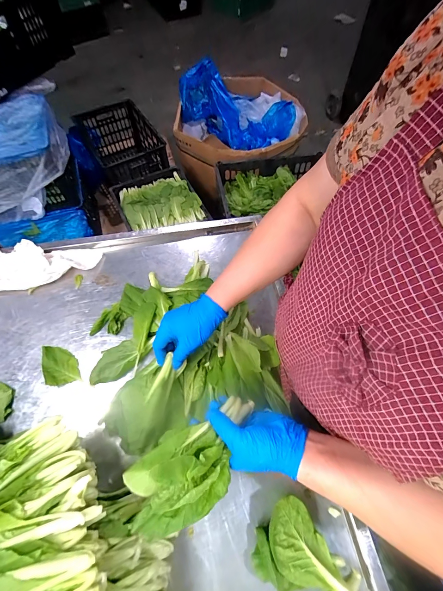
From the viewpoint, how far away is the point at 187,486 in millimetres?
339

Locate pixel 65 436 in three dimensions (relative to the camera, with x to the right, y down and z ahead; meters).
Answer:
(-0.226, 0.205, 0.416)

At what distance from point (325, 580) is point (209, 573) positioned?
0.166 metres

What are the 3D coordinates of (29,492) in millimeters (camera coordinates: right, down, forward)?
(-230, 236, 342)

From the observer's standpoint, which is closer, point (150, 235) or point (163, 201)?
point (150, 235)

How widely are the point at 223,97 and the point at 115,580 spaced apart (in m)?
1.615

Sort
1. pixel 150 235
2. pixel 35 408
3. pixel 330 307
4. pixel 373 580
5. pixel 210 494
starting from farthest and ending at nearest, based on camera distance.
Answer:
pixel 150 235 > pixel 35 408 > pixel 373 580 > pixel 210 494 > pixel 330 307

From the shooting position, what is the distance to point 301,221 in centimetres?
40.6

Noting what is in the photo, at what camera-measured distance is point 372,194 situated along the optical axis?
23.4 centimetres

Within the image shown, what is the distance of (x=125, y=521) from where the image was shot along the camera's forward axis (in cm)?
40.1

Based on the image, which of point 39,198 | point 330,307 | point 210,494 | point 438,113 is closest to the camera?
point 438,113

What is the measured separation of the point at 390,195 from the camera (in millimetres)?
221

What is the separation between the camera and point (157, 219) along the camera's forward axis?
1.158 metres

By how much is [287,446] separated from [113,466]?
0.316 m

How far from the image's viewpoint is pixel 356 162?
251 mm

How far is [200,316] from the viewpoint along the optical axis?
0.451m

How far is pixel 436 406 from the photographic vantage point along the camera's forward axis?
0.192 m

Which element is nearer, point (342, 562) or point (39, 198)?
point (342, 562)

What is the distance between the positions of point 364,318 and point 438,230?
0.283ft

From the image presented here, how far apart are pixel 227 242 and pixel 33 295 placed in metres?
0.432

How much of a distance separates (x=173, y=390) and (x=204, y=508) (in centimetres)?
19.8

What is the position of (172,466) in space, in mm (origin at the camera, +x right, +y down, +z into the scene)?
(-56, 196, 323)
